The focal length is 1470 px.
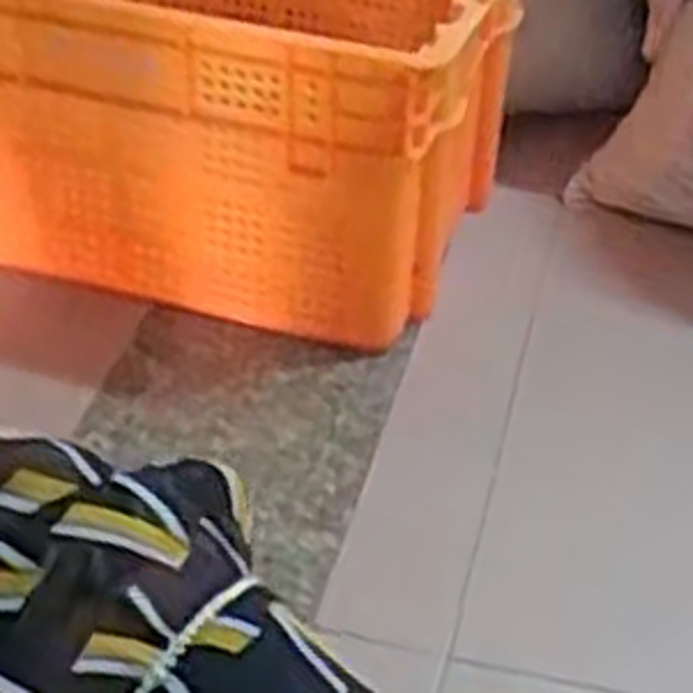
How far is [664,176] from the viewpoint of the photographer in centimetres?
148.5

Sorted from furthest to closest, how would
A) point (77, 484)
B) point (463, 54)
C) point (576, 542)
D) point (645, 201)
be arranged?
1. point (576, 542)
2. point (645, 201)
3. point (463, 54)
4. point (77, 484)

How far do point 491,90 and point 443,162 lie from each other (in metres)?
0.14

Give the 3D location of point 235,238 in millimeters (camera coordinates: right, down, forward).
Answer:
(-97, -95, 1297)

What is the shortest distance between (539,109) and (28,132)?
58.9 cm

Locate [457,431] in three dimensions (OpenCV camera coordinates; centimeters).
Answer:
(13.0, 9.9, 174.2)

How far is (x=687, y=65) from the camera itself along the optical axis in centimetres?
140.8

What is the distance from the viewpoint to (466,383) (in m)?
1.72

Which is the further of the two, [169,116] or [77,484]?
[169,116]

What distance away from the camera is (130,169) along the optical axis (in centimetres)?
129.1

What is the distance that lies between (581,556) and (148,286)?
0.64 meters

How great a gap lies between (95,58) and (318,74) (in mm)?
203

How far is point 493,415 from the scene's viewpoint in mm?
1732

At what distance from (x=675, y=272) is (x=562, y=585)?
415mm

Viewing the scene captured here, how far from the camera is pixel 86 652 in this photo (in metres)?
0.29

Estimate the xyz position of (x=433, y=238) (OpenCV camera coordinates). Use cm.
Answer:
(7.9, -9.7, 132.1)

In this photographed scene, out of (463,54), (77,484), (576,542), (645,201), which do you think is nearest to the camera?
(77,484)

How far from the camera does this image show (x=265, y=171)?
1232mm

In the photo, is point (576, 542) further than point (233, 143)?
Yes

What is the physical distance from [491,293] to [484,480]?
0.24 metres

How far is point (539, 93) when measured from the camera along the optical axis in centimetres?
159.7

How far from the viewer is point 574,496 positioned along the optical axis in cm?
172.7
